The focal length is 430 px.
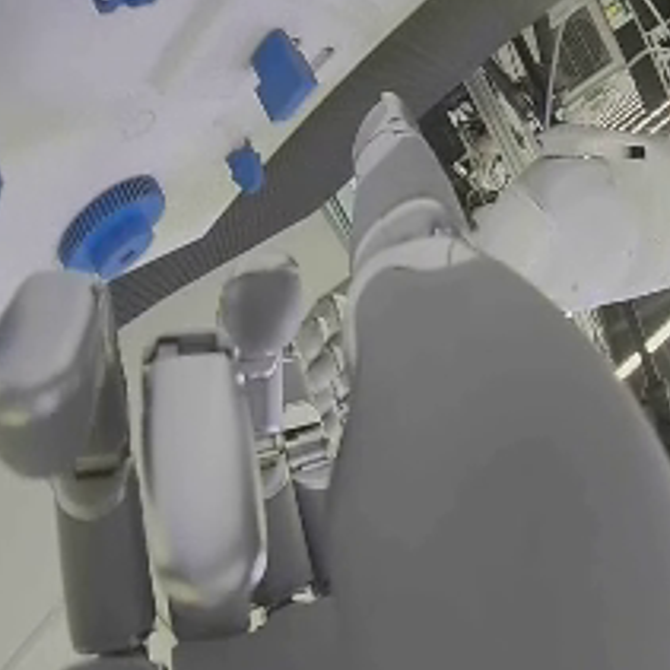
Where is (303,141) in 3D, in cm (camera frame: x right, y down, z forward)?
(-3.0, -13.7, 36.9)

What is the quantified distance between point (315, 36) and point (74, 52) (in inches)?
4.92

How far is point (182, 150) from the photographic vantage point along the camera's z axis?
22.1 centimetres

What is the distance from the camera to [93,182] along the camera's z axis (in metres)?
0.182

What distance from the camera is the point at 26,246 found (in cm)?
17.7

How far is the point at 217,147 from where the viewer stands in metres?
0.252

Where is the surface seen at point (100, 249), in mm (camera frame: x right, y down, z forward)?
(-124, -36, 210)

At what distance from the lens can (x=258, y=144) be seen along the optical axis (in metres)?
0.292

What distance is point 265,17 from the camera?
0.161m

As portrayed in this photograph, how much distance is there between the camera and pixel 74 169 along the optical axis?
162 mm

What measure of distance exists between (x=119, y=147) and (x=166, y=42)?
0.175 feet

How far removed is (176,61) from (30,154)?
2.42 inches

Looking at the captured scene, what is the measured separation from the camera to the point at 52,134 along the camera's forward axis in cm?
13.3

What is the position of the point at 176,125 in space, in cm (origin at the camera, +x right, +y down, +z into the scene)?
(-7.8, -8.0, 19.3)

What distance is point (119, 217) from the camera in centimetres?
20.7
